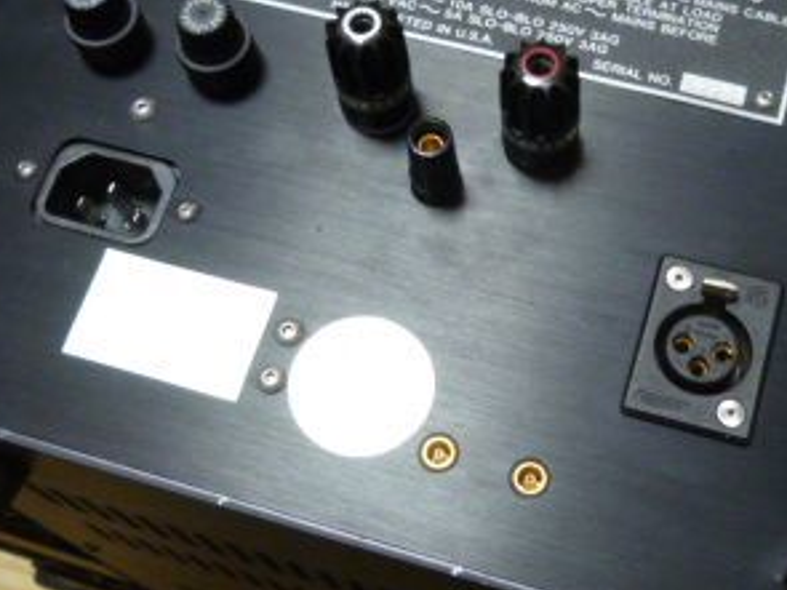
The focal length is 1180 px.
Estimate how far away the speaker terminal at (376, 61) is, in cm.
25.7
